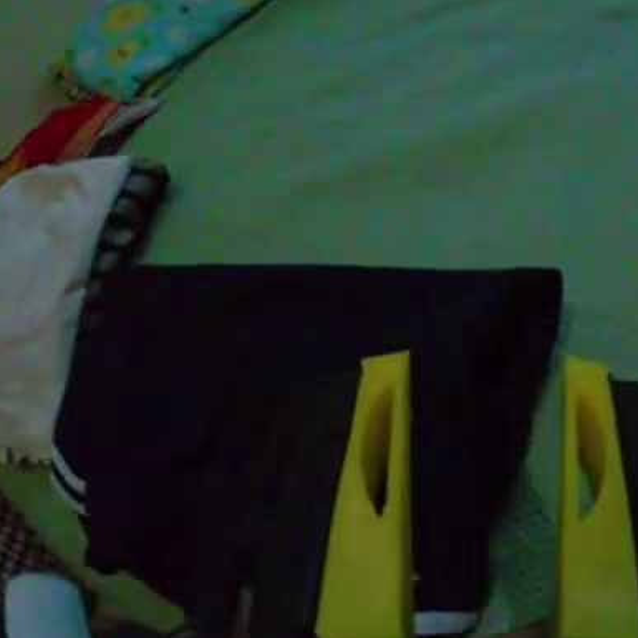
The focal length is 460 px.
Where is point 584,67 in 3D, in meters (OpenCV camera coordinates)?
(0.296, -0.327, 0.466)

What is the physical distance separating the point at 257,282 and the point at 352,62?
0.463 meters

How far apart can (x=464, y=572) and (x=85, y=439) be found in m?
0.431

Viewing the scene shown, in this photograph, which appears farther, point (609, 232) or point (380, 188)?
point (380, 188)

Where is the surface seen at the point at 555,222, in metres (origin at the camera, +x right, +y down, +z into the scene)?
(0.191, -0.086, 0.348)

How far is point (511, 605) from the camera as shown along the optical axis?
21.7 centimetres

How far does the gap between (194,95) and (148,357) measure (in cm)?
72.2

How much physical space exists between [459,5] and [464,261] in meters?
0.638

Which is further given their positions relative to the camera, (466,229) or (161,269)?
(161,269)

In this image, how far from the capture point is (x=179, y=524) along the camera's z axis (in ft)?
1.238

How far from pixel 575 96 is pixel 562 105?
0.079 feet

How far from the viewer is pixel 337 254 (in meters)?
0.453

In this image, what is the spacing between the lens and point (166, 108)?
1.037 metres

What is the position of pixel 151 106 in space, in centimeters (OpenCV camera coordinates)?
(-42.3, -49.2, 106.3)

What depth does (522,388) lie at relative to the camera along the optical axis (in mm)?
258

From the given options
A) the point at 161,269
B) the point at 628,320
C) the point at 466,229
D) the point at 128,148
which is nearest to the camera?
the point at 628,320

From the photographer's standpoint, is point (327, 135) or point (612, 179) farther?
point (327, 135)

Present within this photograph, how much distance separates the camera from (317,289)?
429 mm

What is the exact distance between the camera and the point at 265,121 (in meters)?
0.710

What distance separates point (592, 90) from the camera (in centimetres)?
43.3

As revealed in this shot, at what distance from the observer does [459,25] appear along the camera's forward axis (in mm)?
665

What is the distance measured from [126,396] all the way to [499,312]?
0.391 metres

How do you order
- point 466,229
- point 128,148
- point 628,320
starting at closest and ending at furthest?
point 628,320 < point 466,229 < point 128,148
